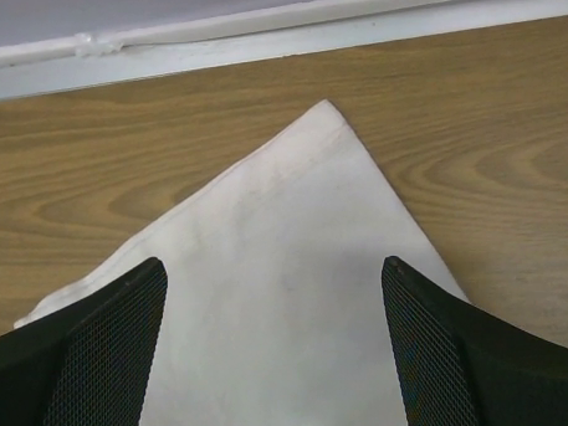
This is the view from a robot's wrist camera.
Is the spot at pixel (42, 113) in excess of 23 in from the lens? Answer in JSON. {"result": false}
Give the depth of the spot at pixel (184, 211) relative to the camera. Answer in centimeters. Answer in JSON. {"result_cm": 23.3}
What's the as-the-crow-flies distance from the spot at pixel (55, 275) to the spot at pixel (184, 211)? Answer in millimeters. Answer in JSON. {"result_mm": 79}
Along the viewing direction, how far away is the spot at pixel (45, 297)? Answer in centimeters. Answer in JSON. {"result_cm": 24.9}
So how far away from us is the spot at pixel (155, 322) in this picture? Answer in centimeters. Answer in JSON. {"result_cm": 13.7}
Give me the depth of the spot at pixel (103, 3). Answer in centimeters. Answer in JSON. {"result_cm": 23.8}
